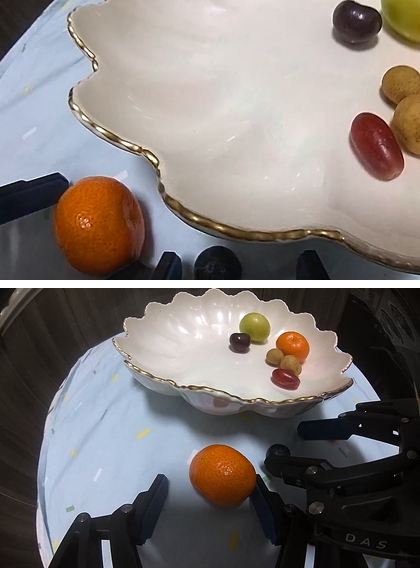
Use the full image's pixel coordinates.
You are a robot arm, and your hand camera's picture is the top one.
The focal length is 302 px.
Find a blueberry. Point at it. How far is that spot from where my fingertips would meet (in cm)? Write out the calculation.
Where the fingertips would meet: pixel (240, 262), depth ≈ 12.9 cm
Blueberry: pixel (217, 271), depth ≈ 12.2 cm
Ahead = object depth − fingertip depth = 12.2 − 12.9 = -0.7 cm
Right of the fingertips ≈ -1.0 cm
Down from the fingertips ≈ 0.2 cm
Total distance = √(ahead² + right² + down²) = √((-0.7)² + (-1.0)² + 0.2²) = 1.2 cm
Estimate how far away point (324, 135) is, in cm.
14.3
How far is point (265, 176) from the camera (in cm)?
13.2
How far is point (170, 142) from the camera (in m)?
0.115
